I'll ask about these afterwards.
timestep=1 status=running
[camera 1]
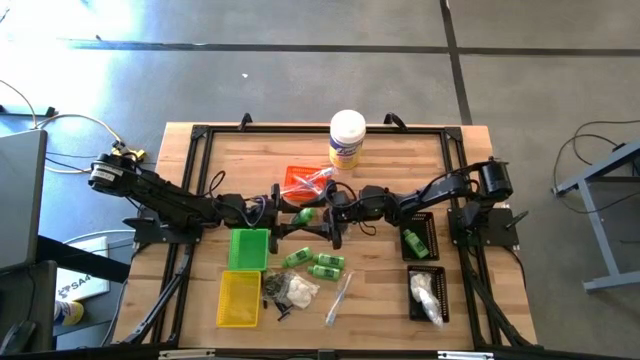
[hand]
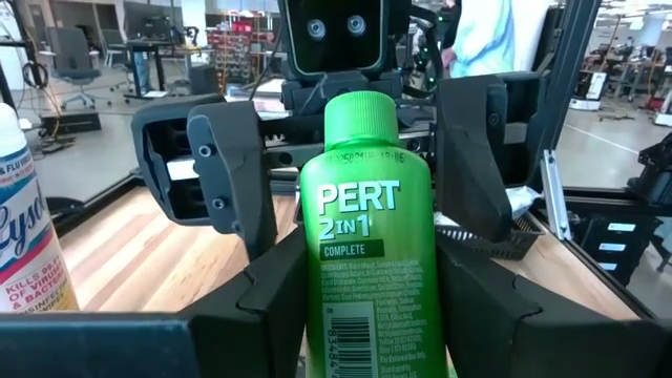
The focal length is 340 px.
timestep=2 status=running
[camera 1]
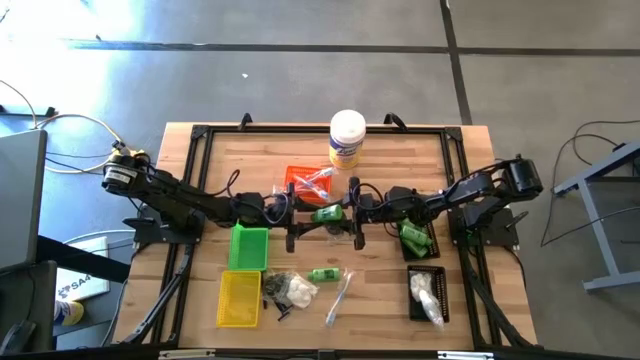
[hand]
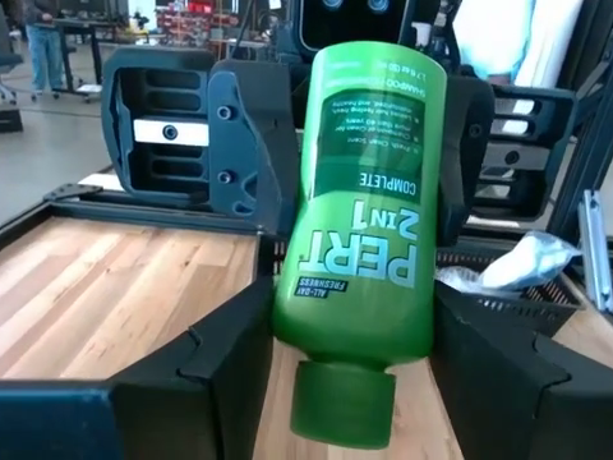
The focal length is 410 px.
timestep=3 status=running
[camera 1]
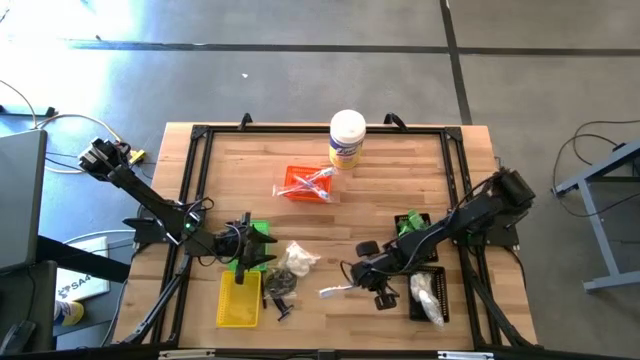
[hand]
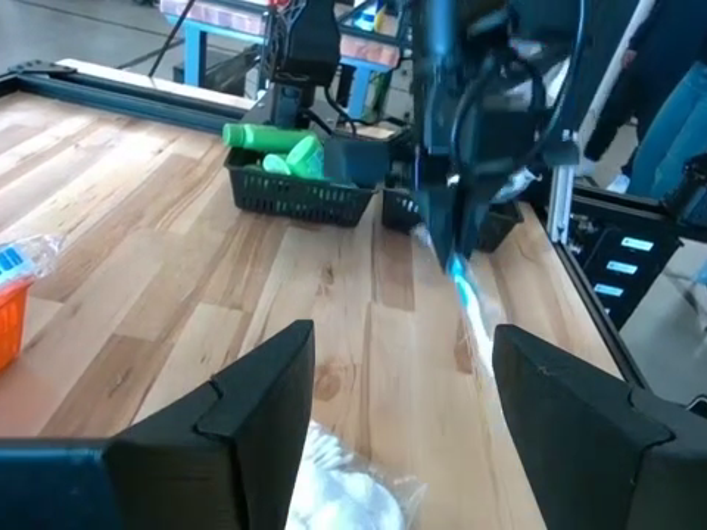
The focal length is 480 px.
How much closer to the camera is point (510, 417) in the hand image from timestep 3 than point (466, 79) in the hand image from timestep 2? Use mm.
59 millimetres.

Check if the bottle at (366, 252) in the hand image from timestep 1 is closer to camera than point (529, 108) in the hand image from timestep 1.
Yes.

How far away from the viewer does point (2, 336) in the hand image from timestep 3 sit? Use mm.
Approximately 277 millimetres.

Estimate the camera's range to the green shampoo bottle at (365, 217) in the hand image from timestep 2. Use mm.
Approximately 96 millimetres.

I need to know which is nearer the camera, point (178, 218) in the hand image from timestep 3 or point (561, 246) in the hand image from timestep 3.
Point (178, 218) in the hand image from timestep 3.

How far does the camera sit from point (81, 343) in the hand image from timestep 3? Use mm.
Approximately 322 millimetres.

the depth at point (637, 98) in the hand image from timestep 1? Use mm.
Approximately 4716 millimetres.

